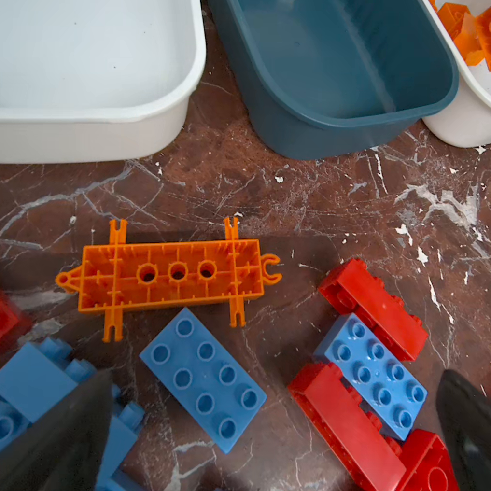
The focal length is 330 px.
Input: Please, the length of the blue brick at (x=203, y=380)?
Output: ~2.5 inches
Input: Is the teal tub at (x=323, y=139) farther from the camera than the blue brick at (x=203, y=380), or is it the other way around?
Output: the teal tub
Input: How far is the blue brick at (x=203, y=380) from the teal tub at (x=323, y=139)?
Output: ~5.9 inches
